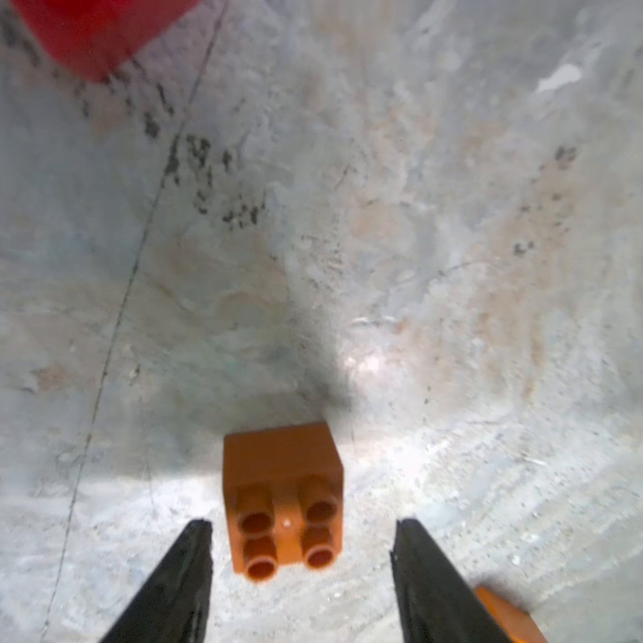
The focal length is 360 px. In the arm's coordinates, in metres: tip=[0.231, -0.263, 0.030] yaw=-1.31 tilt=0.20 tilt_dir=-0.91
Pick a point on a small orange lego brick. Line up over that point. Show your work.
Small orange lego brick: pixel (282, 465)
Going straight down, the gripper lands at: (302, 531)
Offset right in the picture ≈ -0.004 m
Offset up in the picture ≈ 0.015 m
Picture right, in the arm's axes = (cos(yaw), sin(yaw)) = (cos(-1.31), sin(-1.31)) = (0.258, -0.966)
Picture up, in the arm's axes = (-sin(yaw), cos(yaw)) = (0.966, 0.258)
Move = offset right × picture right + offset up × picture up = -0.004 × (0.258, -0.966) + 0.015 × (0.966, 0.258) = (0.013, 0.008) m
New position = tip + move = (0.231, -0.263) + (0.013, 0.008) = (0.244, -0.255) m
Distance to move = √(0.013² + 0.008²) = 0.015 m
Lined up already (within 0.02 m)? 0.015 < 0.02, so yes
